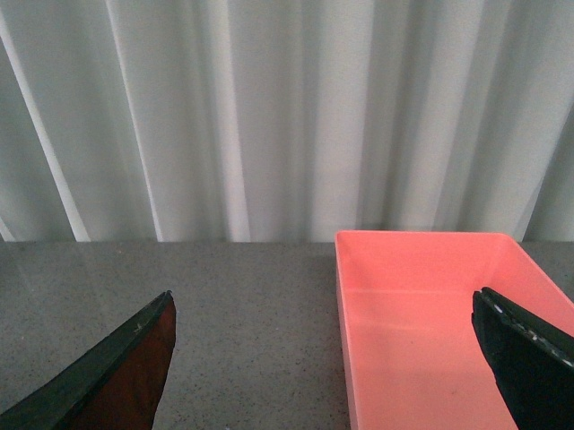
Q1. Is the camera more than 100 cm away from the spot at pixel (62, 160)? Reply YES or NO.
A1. NO

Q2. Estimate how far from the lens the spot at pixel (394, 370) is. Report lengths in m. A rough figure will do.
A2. roughly 0.42 m

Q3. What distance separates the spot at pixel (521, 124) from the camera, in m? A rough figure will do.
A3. roughly 0.56 m

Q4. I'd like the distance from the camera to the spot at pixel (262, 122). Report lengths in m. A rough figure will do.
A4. roughly 0.57 m

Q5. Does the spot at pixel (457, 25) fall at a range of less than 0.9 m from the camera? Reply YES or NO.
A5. YES

